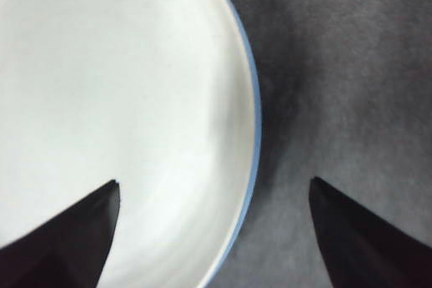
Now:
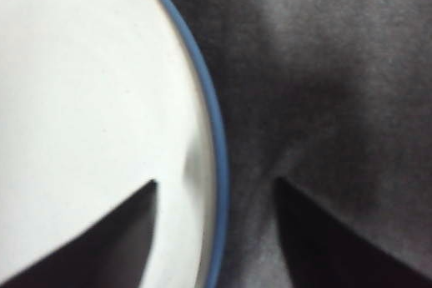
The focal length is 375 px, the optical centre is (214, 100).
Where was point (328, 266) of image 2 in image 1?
on the gripper
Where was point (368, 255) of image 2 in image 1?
on the gripper
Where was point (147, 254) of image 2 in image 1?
on the gripper
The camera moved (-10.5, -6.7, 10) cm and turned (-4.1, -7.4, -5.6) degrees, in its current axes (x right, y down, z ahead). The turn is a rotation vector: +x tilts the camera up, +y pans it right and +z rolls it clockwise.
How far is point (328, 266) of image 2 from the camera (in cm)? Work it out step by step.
Same point in image 1: it moves with the camera, so can't triangulate
Depth ≈ 7.8 cm
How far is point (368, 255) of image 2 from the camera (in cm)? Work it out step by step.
Same point in image 1: it moves with the camera, so can't triangulate
Depth ≈ 7.7 cm
